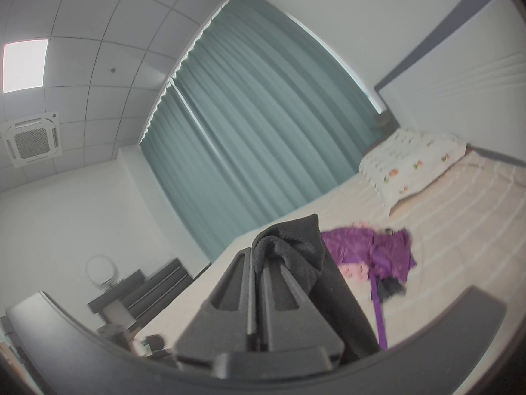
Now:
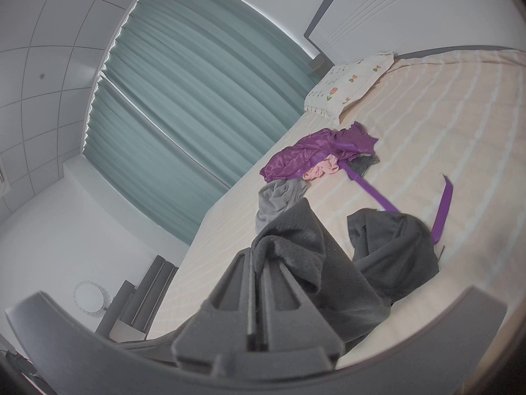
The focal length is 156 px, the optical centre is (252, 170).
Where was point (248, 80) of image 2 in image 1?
[308, 123]
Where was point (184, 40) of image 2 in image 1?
[251, 69]
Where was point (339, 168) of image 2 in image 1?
[367, 279]
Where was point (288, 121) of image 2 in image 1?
[340, 173]
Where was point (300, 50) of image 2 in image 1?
[367, 101]
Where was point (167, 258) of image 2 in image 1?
[185, 264]
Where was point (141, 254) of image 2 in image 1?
[163, 250]
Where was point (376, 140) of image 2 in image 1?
[414, 264]
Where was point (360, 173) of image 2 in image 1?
[382, 298]
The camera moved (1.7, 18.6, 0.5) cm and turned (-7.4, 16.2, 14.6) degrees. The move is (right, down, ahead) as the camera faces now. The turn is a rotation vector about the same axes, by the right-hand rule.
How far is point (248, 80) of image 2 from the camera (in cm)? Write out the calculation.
In image 1: (308, 123)
Lens distortion: too large to triangulate
Estimated depth: about 144.1 cm
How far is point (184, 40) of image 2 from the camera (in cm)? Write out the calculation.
In image 1: (251, 69)
Lens distortion: too large to triangulate
Estimated depth: about 128.4 cm
